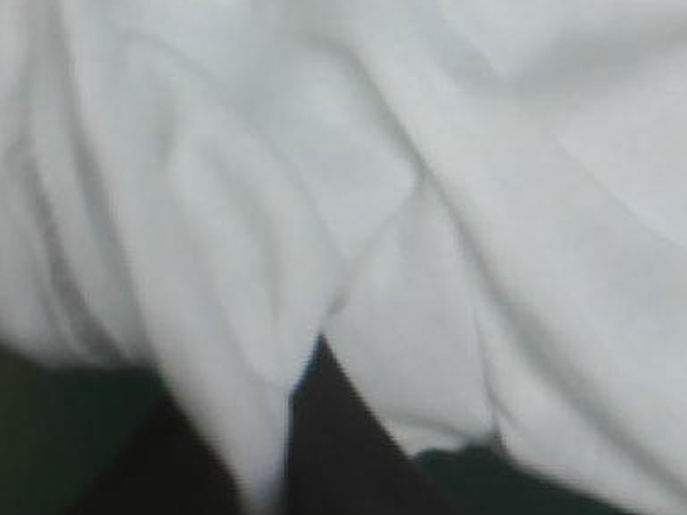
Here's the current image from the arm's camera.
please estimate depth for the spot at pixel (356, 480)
8.2 cm
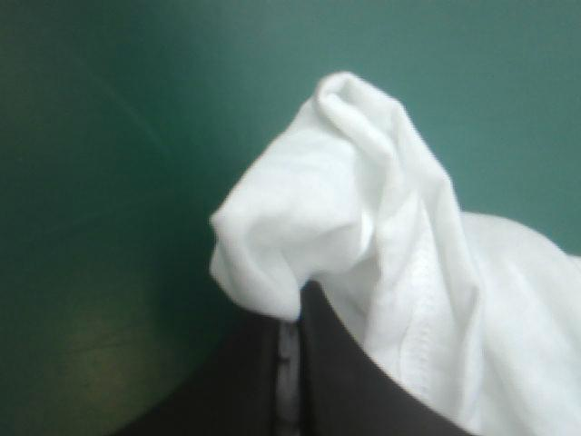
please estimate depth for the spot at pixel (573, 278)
13.8 cm
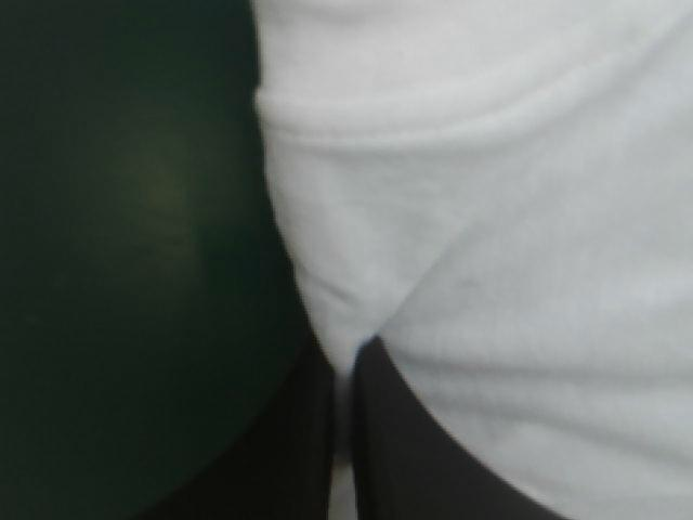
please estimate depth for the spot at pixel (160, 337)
12.4 cm
